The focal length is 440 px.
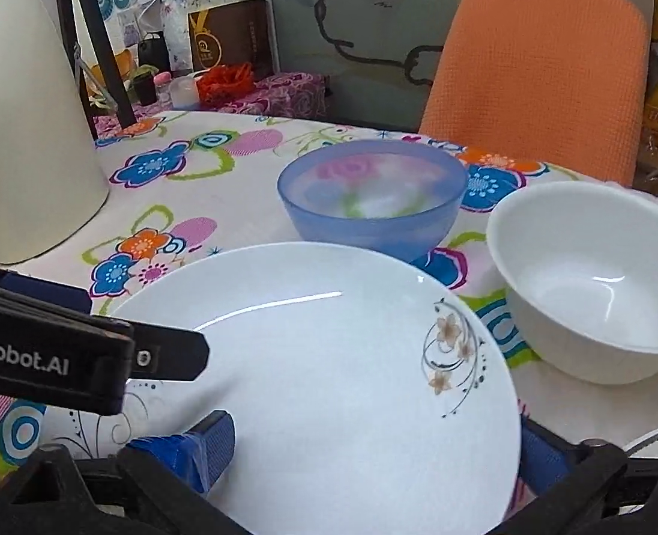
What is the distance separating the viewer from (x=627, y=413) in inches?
5.99

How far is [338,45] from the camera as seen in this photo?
4.609ft

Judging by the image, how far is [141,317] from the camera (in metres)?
0.198

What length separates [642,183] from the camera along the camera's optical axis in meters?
0.767

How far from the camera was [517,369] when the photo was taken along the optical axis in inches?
7.07

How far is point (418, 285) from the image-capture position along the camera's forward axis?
0.188 metres

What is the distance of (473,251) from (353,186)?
8.5 cm

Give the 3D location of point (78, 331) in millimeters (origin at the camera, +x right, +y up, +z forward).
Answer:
(-57, -13, 90)

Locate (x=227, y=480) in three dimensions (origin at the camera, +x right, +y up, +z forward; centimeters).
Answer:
(-4.0, -7.8, 15.2)

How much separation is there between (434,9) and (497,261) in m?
1.277

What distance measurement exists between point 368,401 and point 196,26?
159.0 cm

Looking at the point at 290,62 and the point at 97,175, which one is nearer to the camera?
the point at 97,175

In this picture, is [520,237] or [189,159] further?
[189,159]

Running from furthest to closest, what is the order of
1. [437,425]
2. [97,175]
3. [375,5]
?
1. [375,5]
2. [97,175]
3. [437,425]

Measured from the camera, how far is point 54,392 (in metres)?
0.085

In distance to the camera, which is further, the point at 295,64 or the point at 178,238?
the point at 295,64

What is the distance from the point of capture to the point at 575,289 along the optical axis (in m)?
0.206

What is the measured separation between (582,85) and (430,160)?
1.698 ft

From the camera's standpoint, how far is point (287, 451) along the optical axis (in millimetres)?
161

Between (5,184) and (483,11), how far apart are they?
73.4cm

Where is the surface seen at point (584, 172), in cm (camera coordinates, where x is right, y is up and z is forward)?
(39.6, 15.9, 61.6)

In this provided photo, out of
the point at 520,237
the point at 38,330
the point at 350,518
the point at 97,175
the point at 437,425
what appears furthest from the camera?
the point at 97,175

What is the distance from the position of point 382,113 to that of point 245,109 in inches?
19.07
